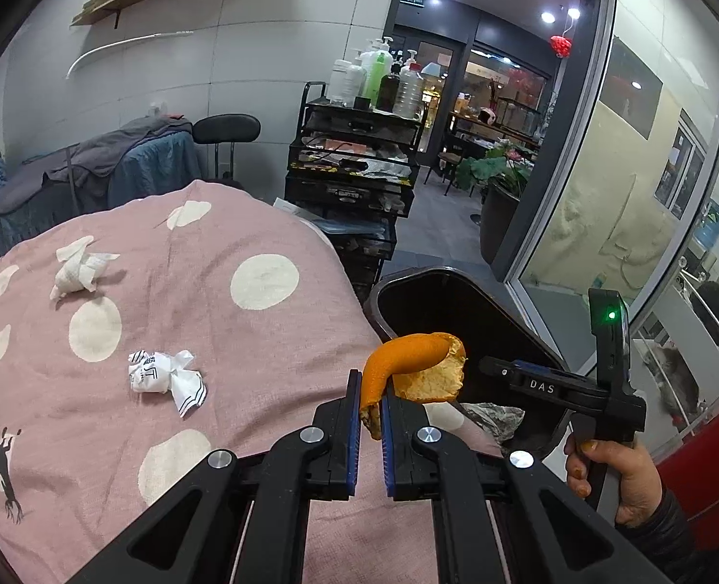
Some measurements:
Point to a black trash bin.
448,297
Is it the spot at pixel 533,236 or the pink spotted bedcover seen at 201,287 that's farther from the camera? Answer in a sentence.
The spot at pixel 533,236 lies farther out.
closer to camera: the spot at pixel 522,262 or the spot at pixel 336,64? Tell me briefly.
The spot at pixel 336,64, I think.
At which pixel can you see a stool, and how far away, in centimetres?
225,132, 103 cm
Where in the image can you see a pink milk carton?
I can't spot any pink milk carton.
Could you check which is nearer to the camera, the spot at pixel 266,198 or the orange peel? Answer in a sentence.
That's the orange peel.
